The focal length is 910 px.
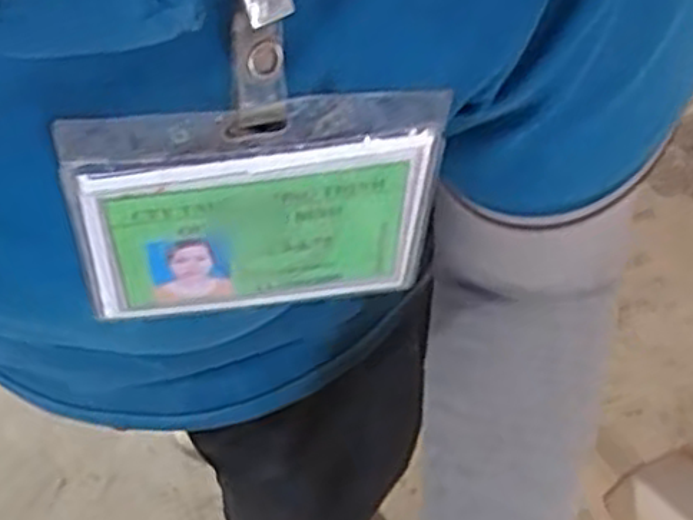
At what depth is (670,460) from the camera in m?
0.397

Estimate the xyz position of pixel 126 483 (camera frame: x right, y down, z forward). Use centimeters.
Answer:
(-32.7, 33.2, 132.9)

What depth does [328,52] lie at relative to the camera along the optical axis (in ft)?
0.703

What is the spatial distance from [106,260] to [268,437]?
30.1 centimetres

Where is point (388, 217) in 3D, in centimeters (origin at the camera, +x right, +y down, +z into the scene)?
(1.2, -1.2, 26.4)

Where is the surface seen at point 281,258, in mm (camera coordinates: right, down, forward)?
(-19, 0, 269)

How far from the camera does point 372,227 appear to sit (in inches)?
10.44

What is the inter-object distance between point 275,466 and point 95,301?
0.308 meters

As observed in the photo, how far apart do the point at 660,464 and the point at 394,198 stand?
211 millimetres

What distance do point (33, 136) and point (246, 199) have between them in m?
0.063

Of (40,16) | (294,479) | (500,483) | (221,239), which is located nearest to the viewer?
(40,16)

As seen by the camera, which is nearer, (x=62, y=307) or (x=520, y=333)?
(x=62, y=307)

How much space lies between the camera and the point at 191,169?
231 mm

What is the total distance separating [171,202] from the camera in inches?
9.44

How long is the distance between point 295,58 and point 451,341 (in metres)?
0.189

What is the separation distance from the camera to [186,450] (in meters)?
1.337

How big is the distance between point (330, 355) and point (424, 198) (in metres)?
0.228

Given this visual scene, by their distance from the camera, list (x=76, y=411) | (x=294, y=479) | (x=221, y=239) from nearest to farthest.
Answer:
(x=221, y=239) < (x=76, y=411) < (x=294, y=479)

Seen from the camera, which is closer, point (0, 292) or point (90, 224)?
point (90, 224)

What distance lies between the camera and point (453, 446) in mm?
366

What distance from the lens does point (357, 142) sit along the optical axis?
23.5 cm

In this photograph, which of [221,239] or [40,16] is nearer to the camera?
[40,16]

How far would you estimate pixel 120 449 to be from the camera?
1349mm
